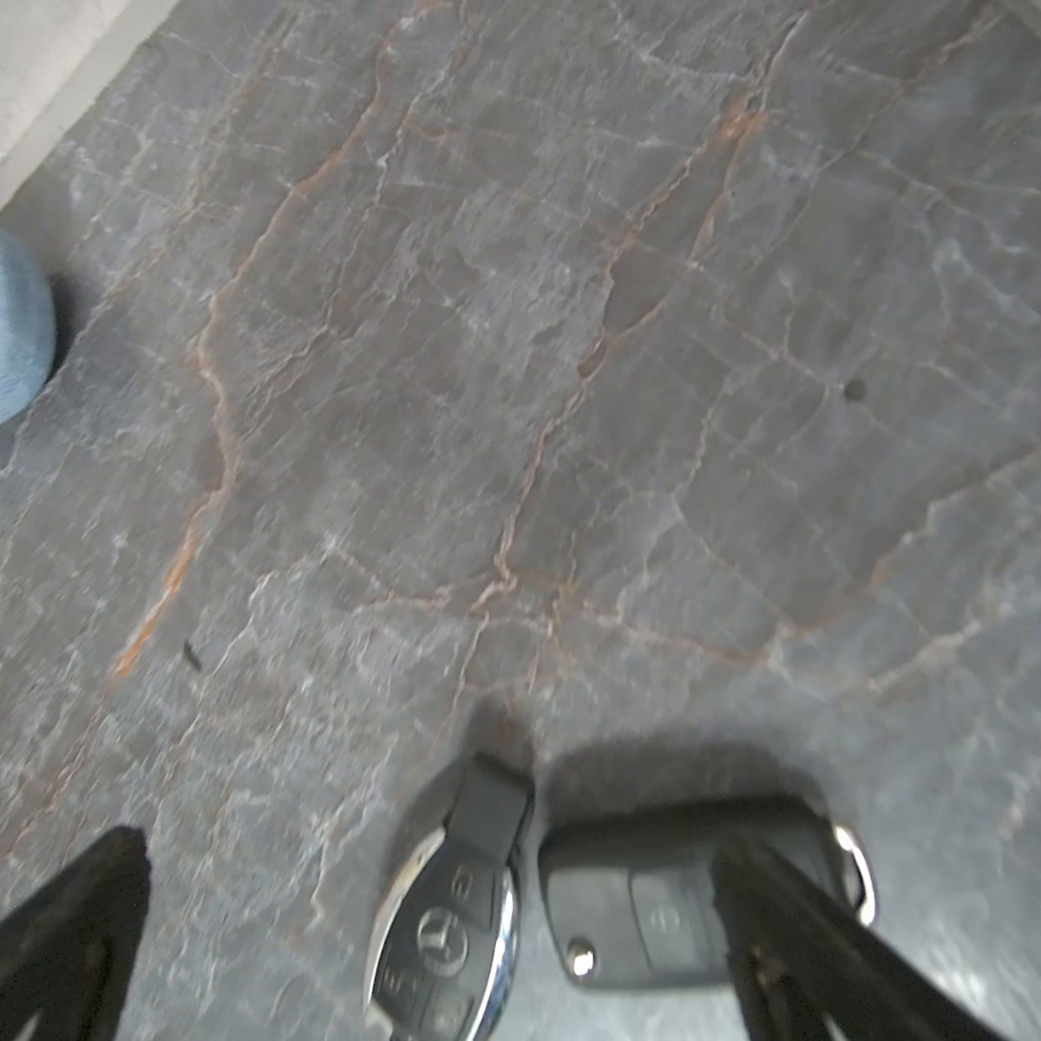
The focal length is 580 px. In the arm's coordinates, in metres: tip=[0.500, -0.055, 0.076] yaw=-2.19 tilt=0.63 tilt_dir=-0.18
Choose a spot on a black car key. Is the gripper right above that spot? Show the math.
Black car key: at (444, 938)
Where the gripper would land: (505, 760)
Gap right in the picture ≈ -0.014 m
Gap up in the picture ≈ -0.038 m
Picture right, in the arm's axes = (cos(yaw), sin(yaw)) = (cos(-2.19), sin(-2.19)) = (-0.580, -0.814)
Picture up, in the arm's axes = (-sin(yaw), cos(yaw)) = (0.814, -0.580)
Move = gap right × picture right + gap up × picture up = -0.014 × (-0.580, -0.814) + (-0.038) × (0.814, -0.580) = (-0.023, 0.033) m
New position = tip + move = (0.500, -0.055) + (-0.023, 0.033) = (0.477, -0.022) m
Distance to move = √((-0.023)² + 0.033²) = 0.040 m
Lined up (within 0.02 m)? 0.040 ≥ 0.02, so no
